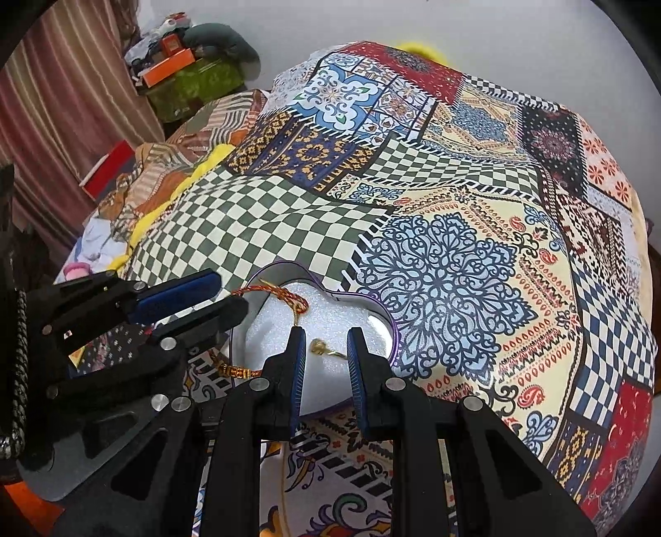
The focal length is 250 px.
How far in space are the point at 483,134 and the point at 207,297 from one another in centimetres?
46.0

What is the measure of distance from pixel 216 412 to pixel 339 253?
0.461 feet

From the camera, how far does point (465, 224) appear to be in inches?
7.05

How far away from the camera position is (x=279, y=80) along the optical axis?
15.17 inches

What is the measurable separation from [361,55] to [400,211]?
37.7 cm

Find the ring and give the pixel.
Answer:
(320, 346)

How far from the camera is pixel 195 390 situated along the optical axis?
0.541 ft

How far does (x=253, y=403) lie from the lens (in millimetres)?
69

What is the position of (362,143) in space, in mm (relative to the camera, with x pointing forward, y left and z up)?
(304, -53, 171)

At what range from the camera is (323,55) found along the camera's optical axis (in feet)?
1.163

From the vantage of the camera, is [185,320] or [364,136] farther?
[364,136]

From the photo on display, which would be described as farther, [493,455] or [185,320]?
[185,320]

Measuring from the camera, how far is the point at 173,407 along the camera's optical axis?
2.42 inches

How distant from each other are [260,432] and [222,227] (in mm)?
197

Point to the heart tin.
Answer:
(388, 323)

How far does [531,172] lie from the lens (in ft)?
0.663

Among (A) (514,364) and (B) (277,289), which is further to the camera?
(B) (277,289)

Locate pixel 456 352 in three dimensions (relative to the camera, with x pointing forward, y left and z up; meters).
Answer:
(0.132, -0.080, -0.047)

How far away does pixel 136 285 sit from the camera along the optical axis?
0.111 m
